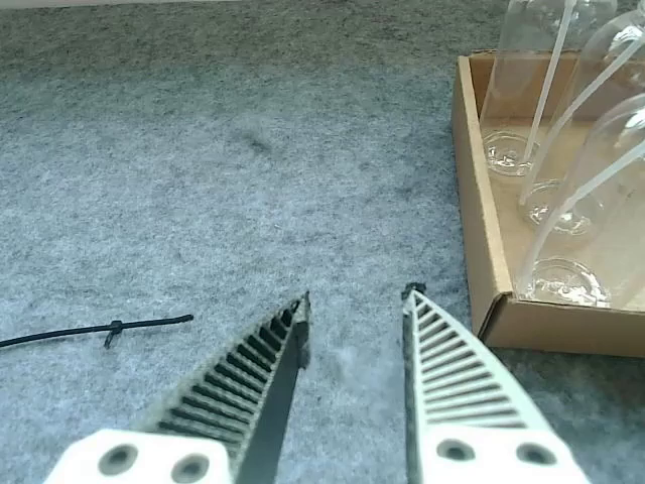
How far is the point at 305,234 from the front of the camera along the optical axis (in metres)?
0.228

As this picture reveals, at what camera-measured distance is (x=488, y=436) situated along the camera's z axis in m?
0.071

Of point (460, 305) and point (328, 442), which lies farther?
point (460, 305)

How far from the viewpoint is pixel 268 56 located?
12.97 inches

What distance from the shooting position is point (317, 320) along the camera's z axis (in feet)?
0.650

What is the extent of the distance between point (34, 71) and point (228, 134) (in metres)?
0.177

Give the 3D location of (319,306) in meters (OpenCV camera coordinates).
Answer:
(-0.001, 0.029, 0.203)

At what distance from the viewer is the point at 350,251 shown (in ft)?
0.721

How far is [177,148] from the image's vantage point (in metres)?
0.274

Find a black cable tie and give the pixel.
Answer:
(110, 328)

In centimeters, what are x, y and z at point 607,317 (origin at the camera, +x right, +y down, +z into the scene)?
(9.7, 2.6, 15.5)

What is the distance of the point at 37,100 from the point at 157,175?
0.129 metres

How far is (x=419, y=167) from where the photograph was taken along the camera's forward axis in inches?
9.91

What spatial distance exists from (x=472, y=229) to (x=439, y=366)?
11.4cm

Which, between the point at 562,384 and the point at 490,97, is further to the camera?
the point at 490,97

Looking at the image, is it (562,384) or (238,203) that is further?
(238,203)

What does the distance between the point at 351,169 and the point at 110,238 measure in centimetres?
13.2

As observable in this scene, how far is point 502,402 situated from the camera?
0.268 ft
